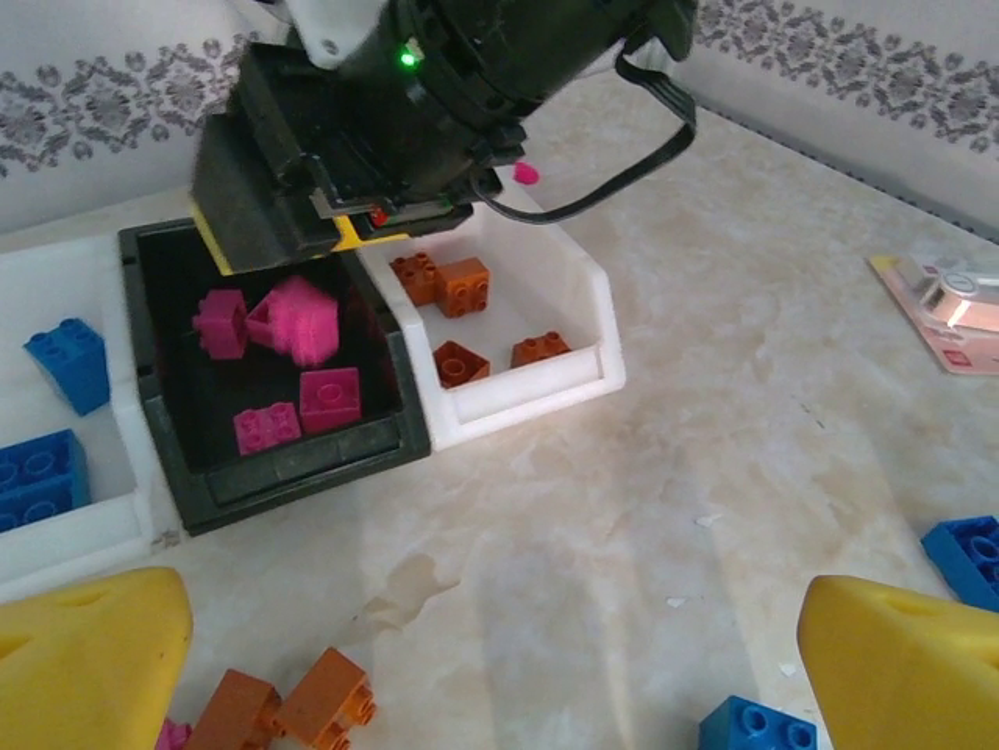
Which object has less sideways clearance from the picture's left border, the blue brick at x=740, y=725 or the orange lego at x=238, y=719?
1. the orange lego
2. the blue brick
1
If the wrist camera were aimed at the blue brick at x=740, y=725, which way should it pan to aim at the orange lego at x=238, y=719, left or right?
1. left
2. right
1
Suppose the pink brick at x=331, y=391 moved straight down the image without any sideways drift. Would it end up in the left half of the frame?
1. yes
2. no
1
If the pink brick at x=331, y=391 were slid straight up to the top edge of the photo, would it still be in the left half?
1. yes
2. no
1
